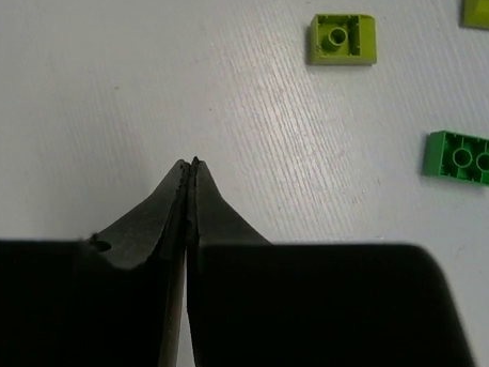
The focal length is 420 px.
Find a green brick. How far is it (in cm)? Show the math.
Pixel: (472, 159)
Edge pixels: (464, 179), (472, 136)
Apparent span = √((472 − 464)² + (179 − 136)²) = 44 px
True span ≈ 3.0 cm
Distance = focal length × true span / apparent span = 420 × 3.0 / 44 = 28.6 cm
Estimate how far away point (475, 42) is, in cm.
31.1
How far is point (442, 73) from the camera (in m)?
0.309
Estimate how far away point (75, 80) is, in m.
0.315
